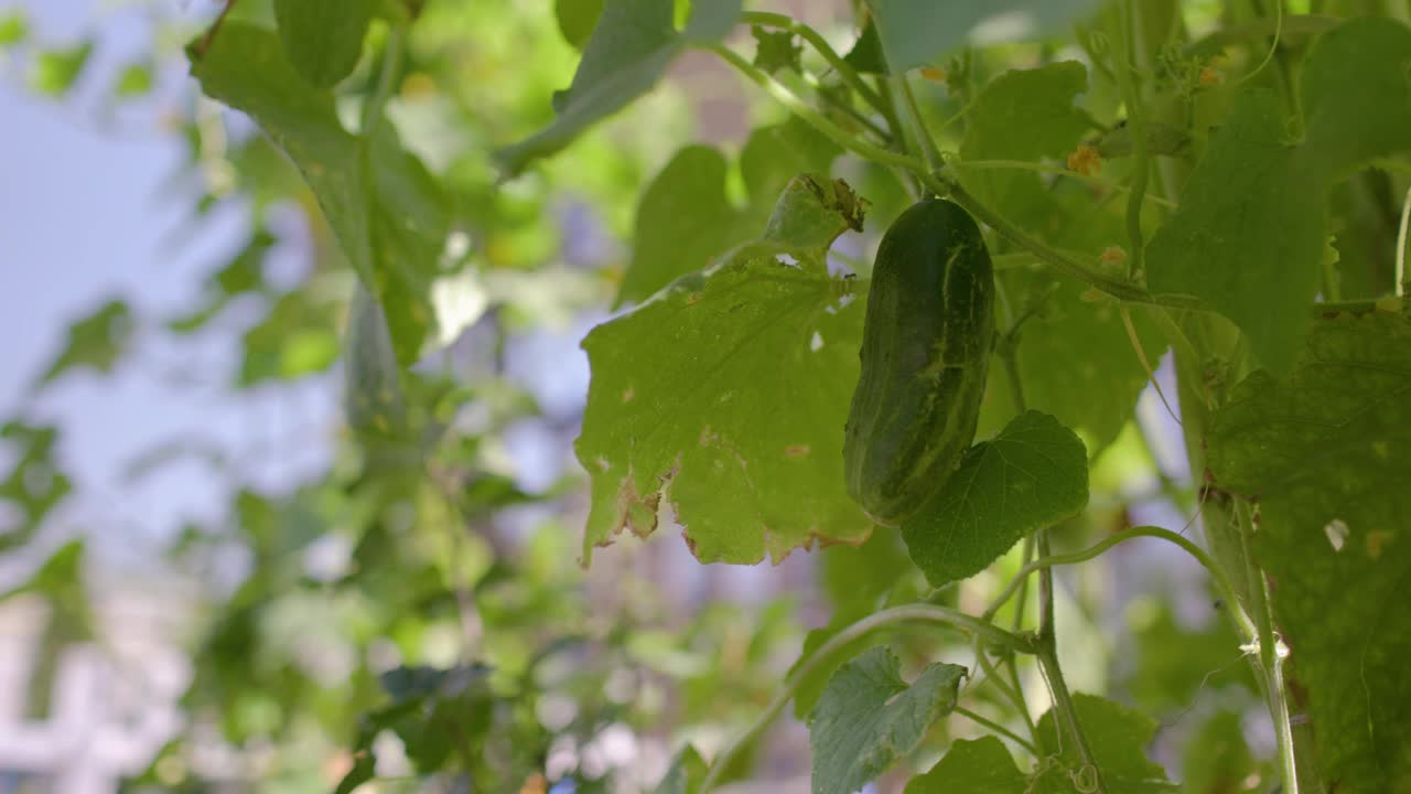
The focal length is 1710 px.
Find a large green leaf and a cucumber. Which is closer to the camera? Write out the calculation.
Large green leaf: at (1058, 321), depth ≈ 76.1 cm
Cucumber: at (918, 361), depth ≈ 59.3 cm
Compare the depths: 59.3 < 76.1
Closer to the camera: cucumber
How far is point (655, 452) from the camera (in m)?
0.669
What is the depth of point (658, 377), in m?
0.656
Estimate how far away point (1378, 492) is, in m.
0.606
